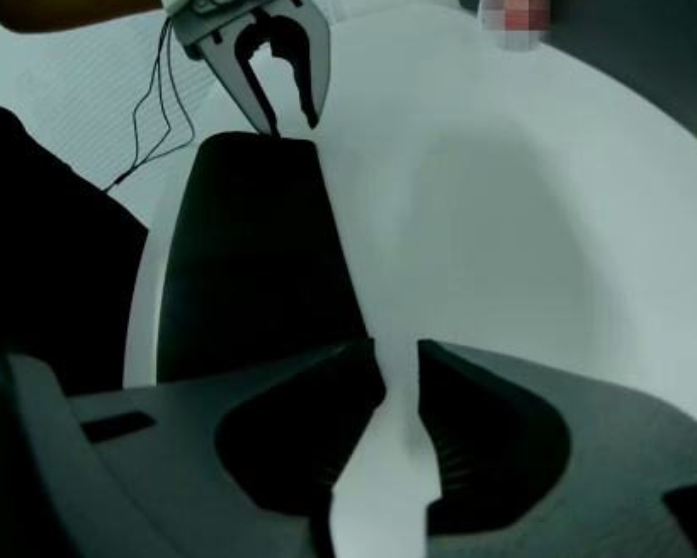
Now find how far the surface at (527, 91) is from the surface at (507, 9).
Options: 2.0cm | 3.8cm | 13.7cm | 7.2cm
13.7cm
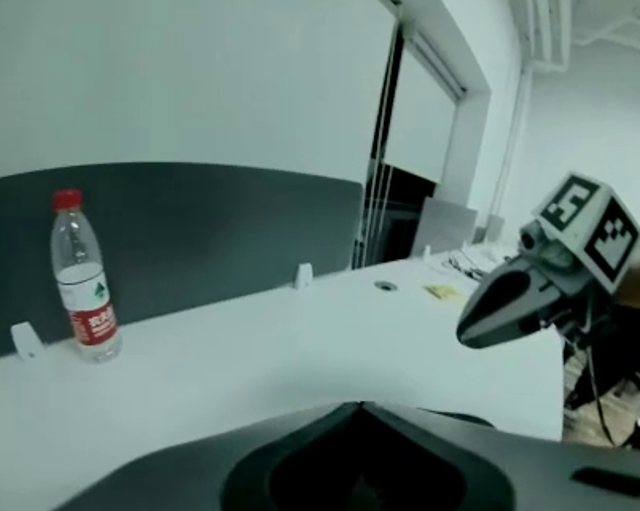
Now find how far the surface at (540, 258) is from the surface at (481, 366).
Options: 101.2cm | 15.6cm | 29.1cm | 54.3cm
29.1cm
